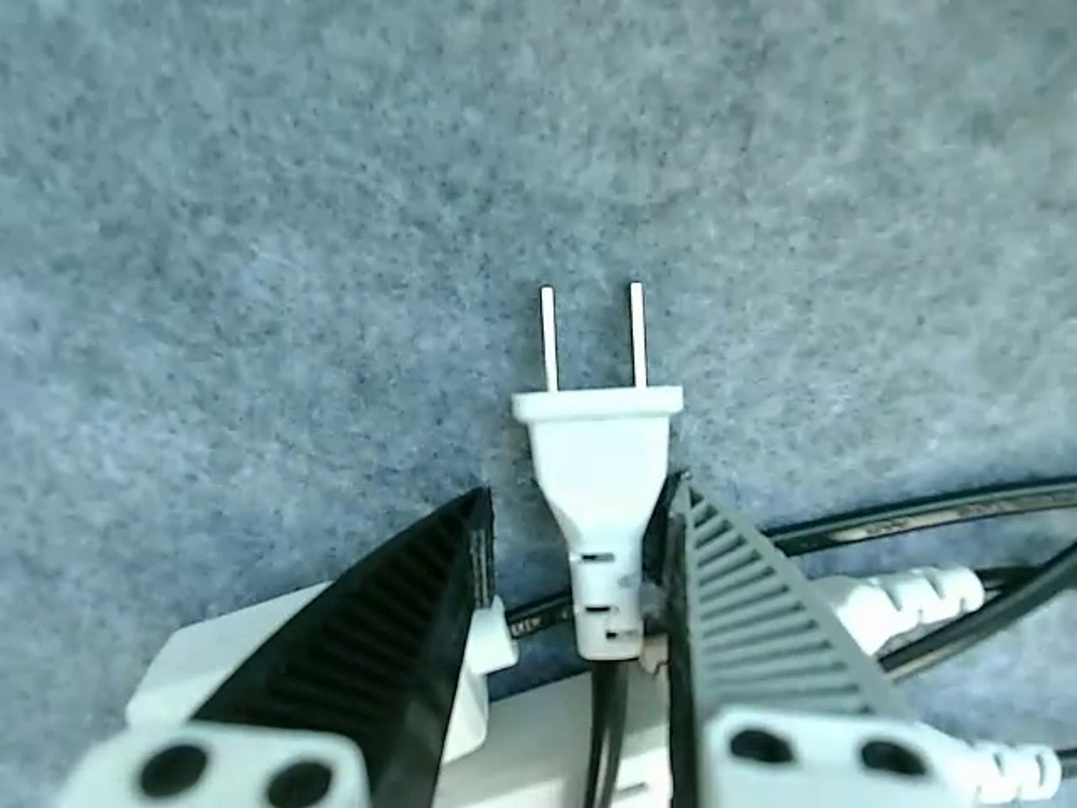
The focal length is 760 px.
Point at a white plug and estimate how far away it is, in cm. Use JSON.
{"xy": [599, 441], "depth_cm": 10.9}
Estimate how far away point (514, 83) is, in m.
0.10
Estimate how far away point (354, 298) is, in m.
0.12
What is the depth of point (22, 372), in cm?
12.1
